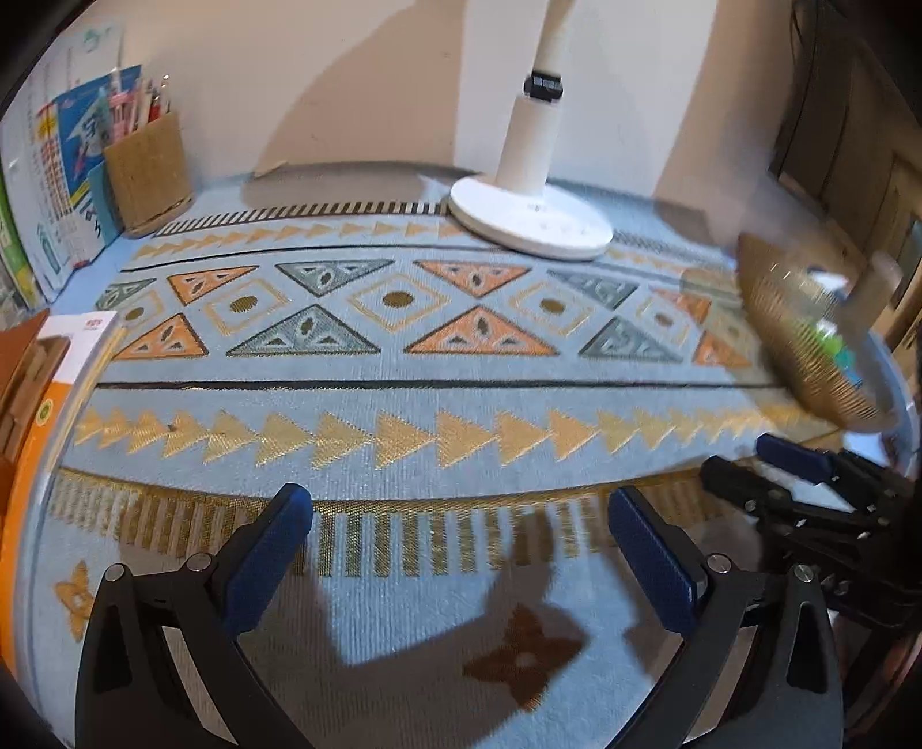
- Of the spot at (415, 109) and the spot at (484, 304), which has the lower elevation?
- The spot at (484, 304).
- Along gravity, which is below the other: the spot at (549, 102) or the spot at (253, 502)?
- The spot at (253, 502).
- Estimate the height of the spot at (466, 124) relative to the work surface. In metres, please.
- 0.07 meters.
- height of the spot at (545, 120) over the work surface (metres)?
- 0.10 meters.
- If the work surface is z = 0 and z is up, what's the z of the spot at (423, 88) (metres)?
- 0.11 meters.
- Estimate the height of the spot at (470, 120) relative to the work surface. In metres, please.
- 0.07 meters.
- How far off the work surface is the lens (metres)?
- 0.13 meters.
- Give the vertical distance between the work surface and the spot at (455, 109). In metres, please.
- 0.08 meters.
